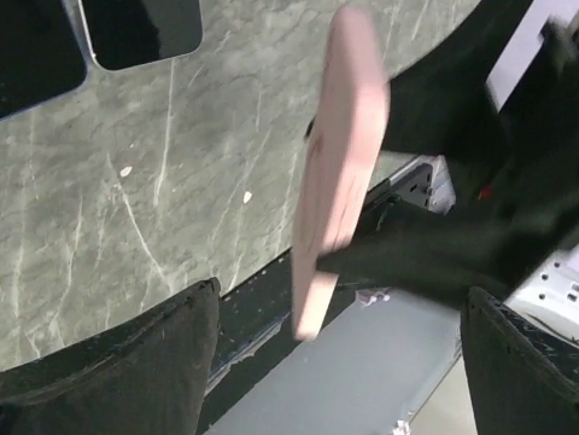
What's the depth to the pink case at x=339, y=168, in centimeters? Format: JSON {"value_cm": 18.7}
What's the depth to the point at x=559, y=255, in centimeters? Format: JSON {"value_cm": 18.5}
What's the depth to the point at x=239, y=193, in centimeters? Format: JSON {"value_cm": 39.9}
What's the depth to the point at x=36, y=175, in centimeters? Format: JSON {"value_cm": 28.4}
What's the depth to the point at x=115, y=249, in centimeters? Format: JSON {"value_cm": 33.4}
